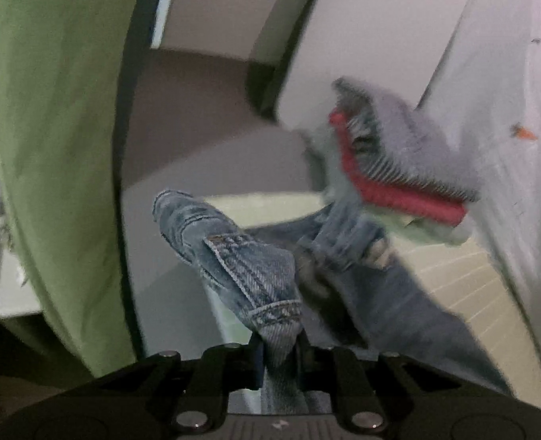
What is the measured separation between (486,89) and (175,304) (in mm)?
781

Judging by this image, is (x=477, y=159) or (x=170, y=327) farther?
(x=477, y=159)

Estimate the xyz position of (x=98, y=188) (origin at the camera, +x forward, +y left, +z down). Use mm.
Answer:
(311, 202, -44)

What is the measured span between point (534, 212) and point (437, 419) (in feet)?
2.285

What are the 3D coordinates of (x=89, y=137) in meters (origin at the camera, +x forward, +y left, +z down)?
(0.258, 0.184, -0.091)

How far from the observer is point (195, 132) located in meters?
0.470

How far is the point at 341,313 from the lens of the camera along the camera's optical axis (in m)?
0.310

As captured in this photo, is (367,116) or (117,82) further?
(367,116)

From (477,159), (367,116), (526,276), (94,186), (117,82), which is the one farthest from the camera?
(477,159)

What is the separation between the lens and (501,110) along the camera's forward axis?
1.693ft

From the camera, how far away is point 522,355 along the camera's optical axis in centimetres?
40.7

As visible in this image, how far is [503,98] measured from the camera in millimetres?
504

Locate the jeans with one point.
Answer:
[248, 267]

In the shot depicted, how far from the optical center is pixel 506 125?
0.511m

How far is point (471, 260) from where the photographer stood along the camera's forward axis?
53.2 centimetres

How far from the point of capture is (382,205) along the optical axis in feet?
1.421

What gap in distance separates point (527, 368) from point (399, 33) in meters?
0.753

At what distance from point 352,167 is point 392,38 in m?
0.342
